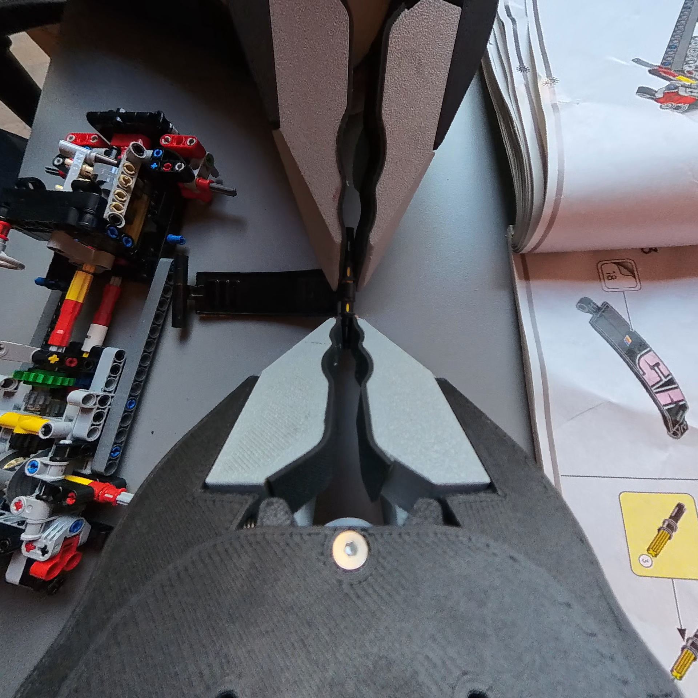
More than 10 in between the camera and the grey bench @ column 241, row 340?
Answer:
No.
Depth estimate for the black curved panel @ column 260, row 292, please. In inches, please. Just the number.
Answer:
6.3
How long would a straight line from the black curved panel @ column 260, row 292 to the open instruction booklet @ column 612, row 196 be, in inches? Just the number.
Answer:
6.3
Compute the depth of the surface at column 501, row 528 in camera coordinates. In inches, please. Just the number.
Answer:
2.2
Tell me the distance between the grey bench @ column 241, row 340 and the surface at column 679, row 446. In inches, please. Just the number.
Answer:
8.0
How far away does the open instruction booklet @ column 612, row 196 sit from the point where this was shot, in inches? Just the number.
Answer:
4.5
